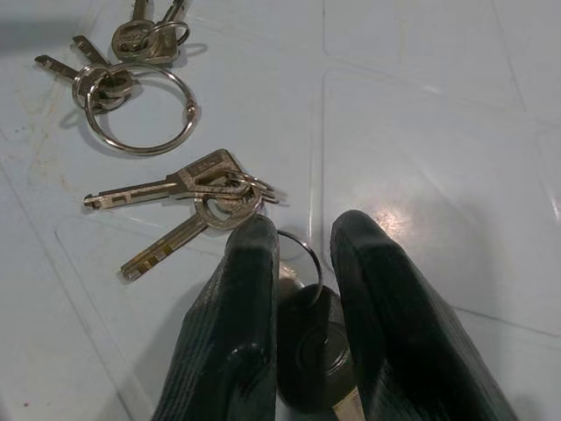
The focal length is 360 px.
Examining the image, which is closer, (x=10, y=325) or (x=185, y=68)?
(x=10, y=325)

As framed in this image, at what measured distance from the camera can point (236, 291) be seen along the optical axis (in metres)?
0.07

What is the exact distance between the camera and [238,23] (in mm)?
166

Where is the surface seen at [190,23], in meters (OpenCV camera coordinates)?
(-0.042, -0.084, 0.163)

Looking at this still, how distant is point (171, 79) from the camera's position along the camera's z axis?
150mm

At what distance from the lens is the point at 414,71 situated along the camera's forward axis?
0.561 ft

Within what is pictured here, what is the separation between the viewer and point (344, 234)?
8.9 centimetres

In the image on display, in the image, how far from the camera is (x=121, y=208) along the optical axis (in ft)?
0.40

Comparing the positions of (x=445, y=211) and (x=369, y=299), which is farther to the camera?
(x=445, y=211)

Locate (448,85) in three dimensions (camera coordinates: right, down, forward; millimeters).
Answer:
(80, -58, 171)

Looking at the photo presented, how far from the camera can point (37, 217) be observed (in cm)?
11.8

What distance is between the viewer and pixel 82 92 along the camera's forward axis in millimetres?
134

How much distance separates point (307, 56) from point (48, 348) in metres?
0.15

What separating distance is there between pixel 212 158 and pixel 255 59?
0.06 metres

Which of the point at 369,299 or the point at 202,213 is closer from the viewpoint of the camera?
the point at 369,299

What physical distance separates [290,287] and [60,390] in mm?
73

